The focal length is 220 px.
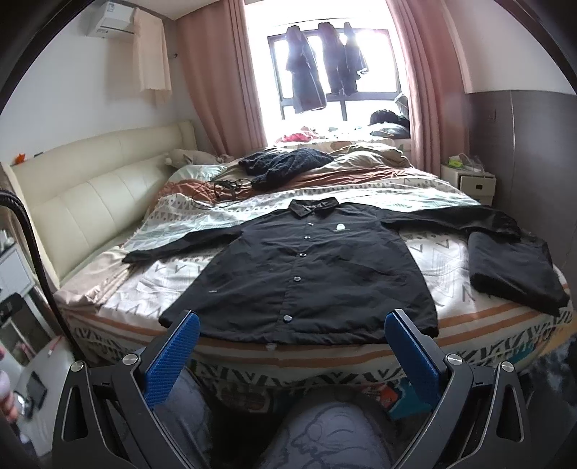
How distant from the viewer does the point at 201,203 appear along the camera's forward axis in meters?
1.097

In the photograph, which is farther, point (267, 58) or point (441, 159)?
point (267, 58)

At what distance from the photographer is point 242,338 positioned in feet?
1.047

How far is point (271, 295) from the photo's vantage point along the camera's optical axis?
40.2cm

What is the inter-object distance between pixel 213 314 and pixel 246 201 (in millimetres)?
787

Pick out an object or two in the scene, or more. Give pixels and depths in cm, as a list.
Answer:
- bed (447, 260): 41.6 cm

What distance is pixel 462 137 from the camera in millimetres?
1326

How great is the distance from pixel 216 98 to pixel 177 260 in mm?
1654

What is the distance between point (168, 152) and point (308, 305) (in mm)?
1700

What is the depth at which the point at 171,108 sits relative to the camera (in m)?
1.584

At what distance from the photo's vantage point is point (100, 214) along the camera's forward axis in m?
0.844

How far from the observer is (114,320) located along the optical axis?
394 millimetres

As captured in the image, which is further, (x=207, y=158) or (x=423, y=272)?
(x=207, y=158)

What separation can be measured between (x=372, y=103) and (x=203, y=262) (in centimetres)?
270.1

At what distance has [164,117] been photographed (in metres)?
1.527

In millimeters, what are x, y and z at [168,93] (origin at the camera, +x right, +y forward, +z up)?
(-1014, 1299, 1290)

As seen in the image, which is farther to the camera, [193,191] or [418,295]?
[193,191]

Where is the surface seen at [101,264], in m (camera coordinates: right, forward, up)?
(-0.718, 0.618, -0.059)
